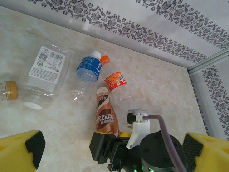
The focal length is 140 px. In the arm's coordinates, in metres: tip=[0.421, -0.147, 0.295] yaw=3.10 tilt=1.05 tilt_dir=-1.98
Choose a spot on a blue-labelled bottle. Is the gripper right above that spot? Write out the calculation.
Blue-labelled bottle: pixel (87, 68)
Going straight down, the gripper lands at: (44, 153)
Error right in the image ≈ 0.053 m
Error up in the image ≈ 0.202 m
Image right, in the arm's axes = (cos(yaw), sin(yaw)) = (cos(3.10), sin(3.10)) = (-0.999, 0.042)
Image up, in the arm's axes = (-sin(yaw), cos(yaw)) = (-0.042, -0.999)
Move = error right · image right + error up · image up = 0.053 · (-0.999, 0.042) + 0.202 · (-0.042, -0.999) = (-0.061, -0.200) m
Target = tip + move = (0.421, -0.147) + (-0.061, -0.200) = (0.360, -0.347) m
Distance to move = √((-0.061)² + (-0.200)²) = 0.209 m
Lined up (within 0.02 m)? 0.209 ≥ 0.02, so no
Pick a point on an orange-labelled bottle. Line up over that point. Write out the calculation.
Orange-labelled bottle: pixel (115, 80)
Going straight down, the gripper lands at: (44, 153)
Error right in the image ≈ 0.142 m
Error up in the image ≈ 0.196 m
Image right, in the arm's axes = (cos(yaw), sin(yaw)) = (cos(3.10), sin(3.10)) = (-0.999, 0.042)
Image up, in the arm's axes = (-sin(yaw), cos(yaw)) = (-0.042, -0.999)
Move = error right · image right + error up · image up = 0.142 · (-0.999, 0.042) + 0.196 · (-0.042, -0.999) = (-0.150, -0.190) m
Target = tip + move = (0.421, -0.147) + (-0.150, -0.190) = (0.271, -0.337) m
Distance to move = √((-0.150)² + (-0.190)²) = 0.242 m
Lined up to begin with (within 0.02 m)? 0.242 ≥ 0.02, so no
